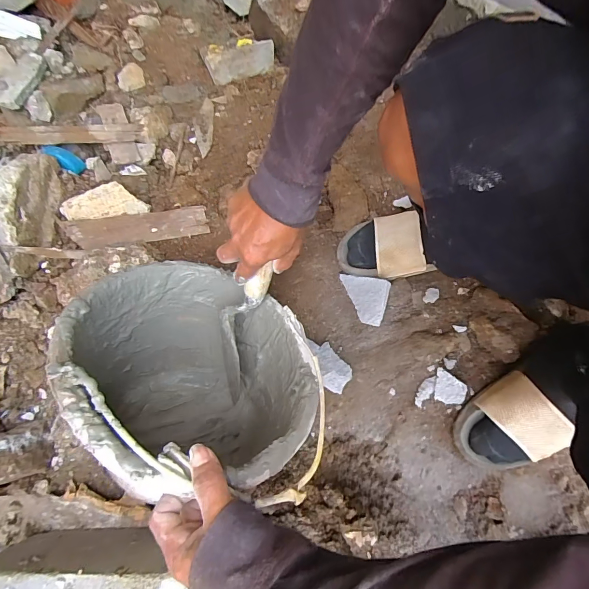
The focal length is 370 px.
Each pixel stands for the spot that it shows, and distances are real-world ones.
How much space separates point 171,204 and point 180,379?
11.55 inches

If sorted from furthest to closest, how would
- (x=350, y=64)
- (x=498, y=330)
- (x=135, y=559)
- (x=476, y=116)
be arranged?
(x=498, y=330) > (x=135, y=559) > (x=350, y=64) > (x=476, y=116)

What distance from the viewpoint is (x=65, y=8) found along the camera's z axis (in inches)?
25.08

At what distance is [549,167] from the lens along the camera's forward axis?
8.79 inches

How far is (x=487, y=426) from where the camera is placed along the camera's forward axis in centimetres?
50.7

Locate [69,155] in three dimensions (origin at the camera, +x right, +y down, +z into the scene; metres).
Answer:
(-0.365, -0.226, 0.593)

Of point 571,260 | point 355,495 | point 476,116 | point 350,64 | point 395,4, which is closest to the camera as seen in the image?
point 476,116

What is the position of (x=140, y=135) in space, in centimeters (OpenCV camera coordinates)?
(-26.9, -27.8, 64.0)

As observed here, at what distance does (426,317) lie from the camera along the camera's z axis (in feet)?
1.934

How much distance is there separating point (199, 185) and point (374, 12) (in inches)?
17.89

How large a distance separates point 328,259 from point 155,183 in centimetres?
33.2

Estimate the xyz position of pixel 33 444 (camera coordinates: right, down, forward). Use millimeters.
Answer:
(-366, 210, 513)

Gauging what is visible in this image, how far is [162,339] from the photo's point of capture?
52.4 centimetres

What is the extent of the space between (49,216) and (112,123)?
0.635 feet

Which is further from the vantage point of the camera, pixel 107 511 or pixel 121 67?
pixel 121 67

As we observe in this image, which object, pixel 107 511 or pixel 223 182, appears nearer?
pixel 107 511

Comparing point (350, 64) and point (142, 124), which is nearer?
point (350, 64)

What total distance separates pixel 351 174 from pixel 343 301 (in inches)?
9.04

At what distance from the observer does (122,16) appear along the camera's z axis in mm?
699

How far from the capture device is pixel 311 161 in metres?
0.312

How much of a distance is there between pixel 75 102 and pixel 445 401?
76.9 centimetres

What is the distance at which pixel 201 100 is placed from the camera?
2.330 feet

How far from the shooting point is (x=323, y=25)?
0.260 m
